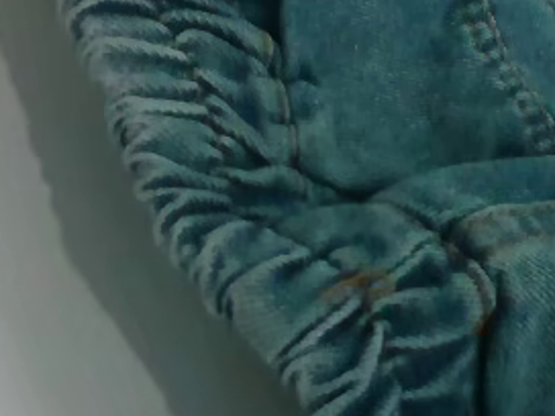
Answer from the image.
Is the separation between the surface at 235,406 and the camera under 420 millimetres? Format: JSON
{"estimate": true}

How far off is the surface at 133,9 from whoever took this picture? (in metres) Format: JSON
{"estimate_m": 0.205}

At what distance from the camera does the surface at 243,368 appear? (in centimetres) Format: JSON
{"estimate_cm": 22.4}

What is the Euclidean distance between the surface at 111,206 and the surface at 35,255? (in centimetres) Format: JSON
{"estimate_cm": 1.8}

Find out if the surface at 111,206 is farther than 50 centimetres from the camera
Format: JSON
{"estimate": false}

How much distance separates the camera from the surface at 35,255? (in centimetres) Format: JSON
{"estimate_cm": 21.7}

